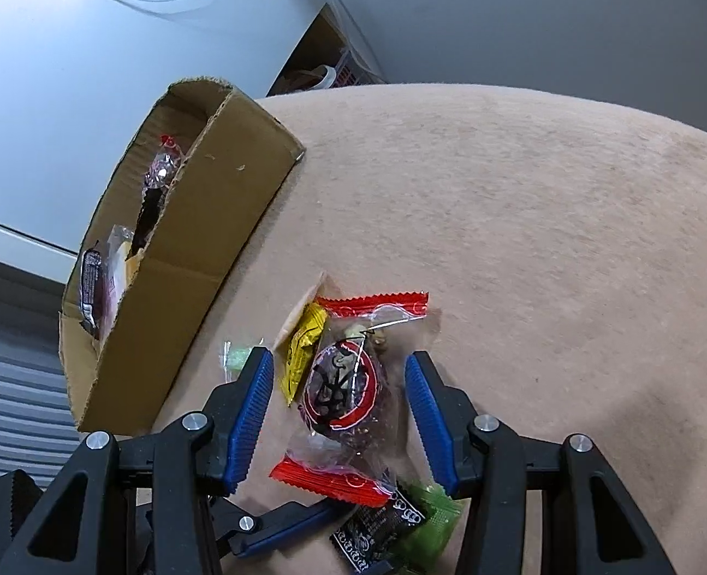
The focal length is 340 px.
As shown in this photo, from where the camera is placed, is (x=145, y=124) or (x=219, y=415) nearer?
(x=219, y=415)

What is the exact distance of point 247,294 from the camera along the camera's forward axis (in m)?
0.193

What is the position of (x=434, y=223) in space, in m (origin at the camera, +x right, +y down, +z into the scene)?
(0.036, -0.028, 0.144)

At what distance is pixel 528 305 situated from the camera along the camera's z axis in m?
0.116

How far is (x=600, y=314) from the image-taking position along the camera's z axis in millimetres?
100

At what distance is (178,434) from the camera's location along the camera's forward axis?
0.221 ft

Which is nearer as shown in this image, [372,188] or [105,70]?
[372,188]

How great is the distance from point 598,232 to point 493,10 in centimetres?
54.1

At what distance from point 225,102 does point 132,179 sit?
18.5cm

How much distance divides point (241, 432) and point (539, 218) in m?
0.129

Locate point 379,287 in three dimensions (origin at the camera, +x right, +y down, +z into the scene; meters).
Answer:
(0.012, 0.000, 0.151)

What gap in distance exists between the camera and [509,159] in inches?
5.15

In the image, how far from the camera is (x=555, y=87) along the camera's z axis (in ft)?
1.600

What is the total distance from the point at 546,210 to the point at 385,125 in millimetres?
99

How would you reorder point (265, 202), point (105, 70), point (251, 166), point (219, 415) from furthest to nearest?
point (105, 70)
point (265, 202)
point (251, 166)
point (219, 415)

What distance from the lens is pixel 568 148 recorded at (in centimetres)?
11.7

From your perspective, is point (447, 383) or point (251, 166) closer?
point (447, 383)

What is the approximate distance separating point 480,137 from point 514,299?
78 millimetres

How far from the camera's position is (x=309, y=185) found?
188 mm

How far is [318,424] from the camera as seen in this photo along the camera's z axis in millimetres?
112

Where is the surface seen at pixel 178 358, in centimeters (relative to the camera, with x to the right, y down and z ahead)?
(-11.8, 4.9, 20.5)

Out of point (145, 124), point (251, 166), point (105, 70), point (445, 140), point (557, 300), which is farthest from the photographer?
point (105, 70)

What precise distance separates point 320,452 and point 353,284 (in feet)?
0.254
